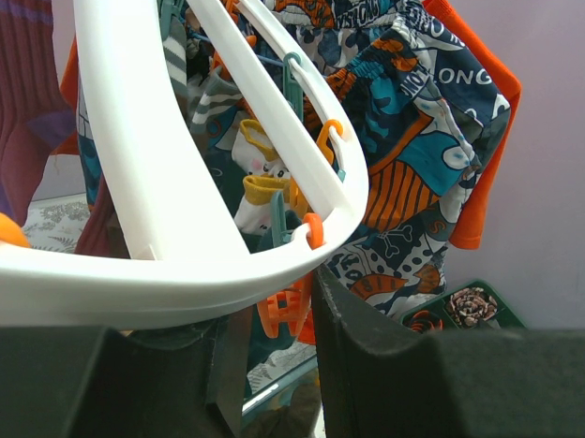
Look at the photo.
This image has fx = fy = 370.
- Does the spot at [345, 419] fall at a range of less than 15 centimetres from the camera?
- Yes.
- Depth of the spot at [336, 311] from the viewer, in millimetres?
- 89 millimetres.
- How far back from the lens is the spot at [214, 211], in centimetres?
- 9.9 centimetres.
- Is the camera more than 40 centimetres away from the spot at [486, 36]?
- Yes.
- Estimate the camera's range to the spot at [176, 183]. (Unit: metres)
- 0.097 metres.
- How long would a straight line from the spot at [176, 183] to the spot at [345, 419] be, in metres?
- 0.069 metres.
